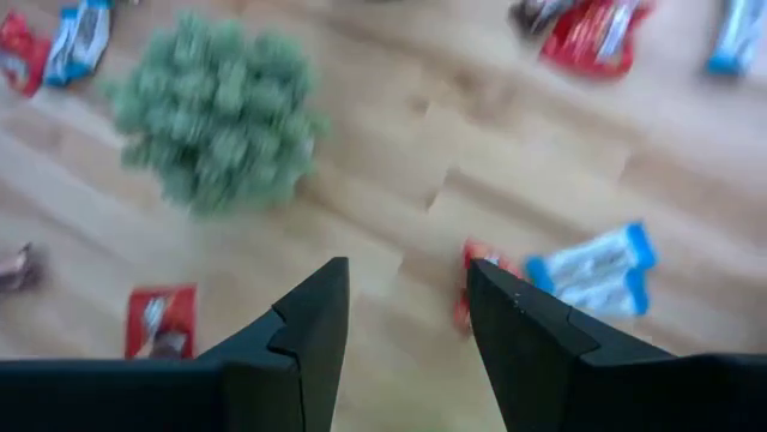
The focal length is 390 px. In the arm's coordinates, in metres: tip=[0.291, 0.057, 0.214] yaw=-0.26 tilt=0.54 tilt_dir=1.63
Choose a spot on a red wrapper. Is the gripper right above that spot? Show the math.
Red wrapper: at (176, 319)
Spot straight below the gripper: (442, 274)
Offset right in the image ≈ -0.236 m
Offset up in the image ≈ -0.043 m
Image right, in the arm's axes = (cos(yaw), sin(yaw)) = (cos(-0.26), sin(-0.26)) = (0.966, -0.257)
Image up, in the arm's axes = (-sin(yaw), cos(yaw)) = (0.257, 0.966)
Move = offset right × image right + offset up × image up = -0.236 × (0.966, -0.257) + (-0.043) × (0.257, 0.966) = (-0.239, 0.019) m
New position = tip + move = (0.291, 0.057) + (-0.239, 0.019) = (0.052, 0.076) m
Distance to move = √((-0.239)² + 0.019²) = 0.240 m
Lined up (within 0.02 m)? 0.240 ≥ 0.02, so no
